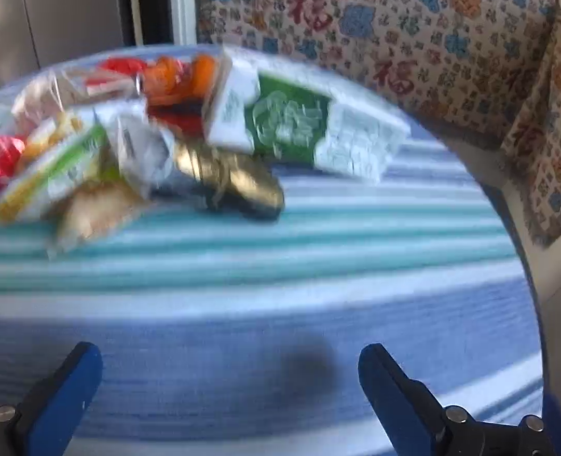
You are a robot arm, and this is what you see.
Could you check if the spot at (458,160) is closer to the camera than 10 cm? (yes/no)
No.

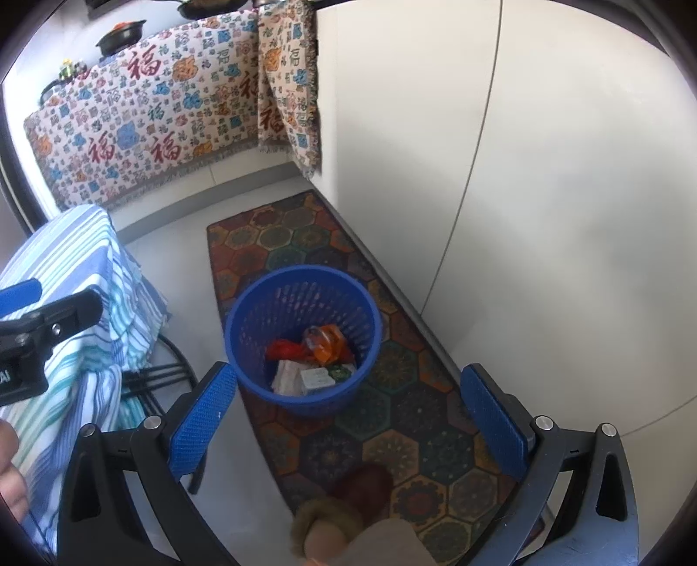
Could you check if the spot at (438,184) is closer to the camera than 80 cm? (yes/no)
Yes.

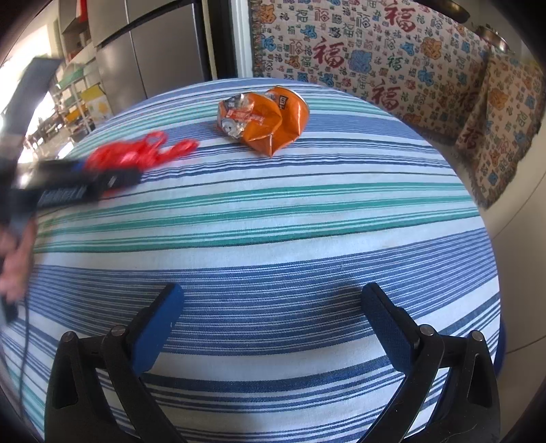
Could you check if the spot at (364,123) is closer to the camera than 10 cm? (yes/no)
No.

